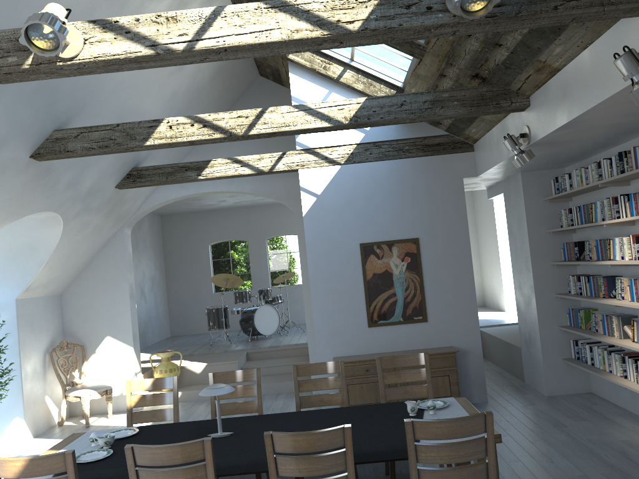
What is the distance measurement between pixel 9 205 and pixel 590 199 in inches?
242

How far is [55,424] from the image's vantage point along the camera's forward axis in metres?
7.71

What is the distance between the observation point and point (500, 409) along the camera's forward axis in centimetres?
640

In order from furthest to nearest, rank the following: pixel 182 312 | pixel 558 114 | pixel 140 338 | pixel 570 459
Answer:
pixel 182 312 → pixel 140 338 → pixel 570 459 → pixel 558 114

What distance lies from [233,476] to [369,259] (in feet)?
12.8

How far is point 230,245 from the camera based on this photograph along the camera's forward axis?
44.3ft

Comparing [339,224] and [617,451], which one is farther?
[339,224]

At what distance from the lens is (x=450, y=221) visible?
6.88 meters

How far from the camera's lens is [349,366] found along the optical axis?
21.3 ft

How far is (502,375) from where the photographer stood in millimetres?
8112

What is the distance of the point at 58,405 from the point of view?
785 centimetres

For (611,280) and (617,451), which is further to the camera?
(611,280)

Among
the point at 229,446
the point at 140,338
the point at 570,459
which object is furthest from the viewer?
the point at 140,338

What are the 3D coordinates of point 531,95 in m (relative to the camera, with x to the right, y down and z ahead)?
(1.88, -1.28, 4.90)

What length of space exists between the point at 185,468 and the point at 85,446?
56.2 inches

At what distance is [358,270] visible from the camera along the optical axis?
6.88 meters

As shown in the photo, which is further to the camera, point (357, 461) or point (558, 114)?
point (558, 114)

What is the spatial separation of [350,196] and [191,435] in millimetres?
3785

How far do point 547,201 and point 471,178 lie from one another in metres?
0.95

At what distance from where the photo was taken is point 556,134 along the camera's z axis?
4.69 metres

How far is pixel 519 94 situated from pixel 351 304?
125 inches

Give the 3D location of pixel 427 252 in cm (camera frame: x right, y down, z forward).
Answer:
(134, 17, 687)

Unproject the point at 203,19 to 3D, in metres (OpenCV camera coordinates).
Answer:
(-0.64, -1.21, 3.04)
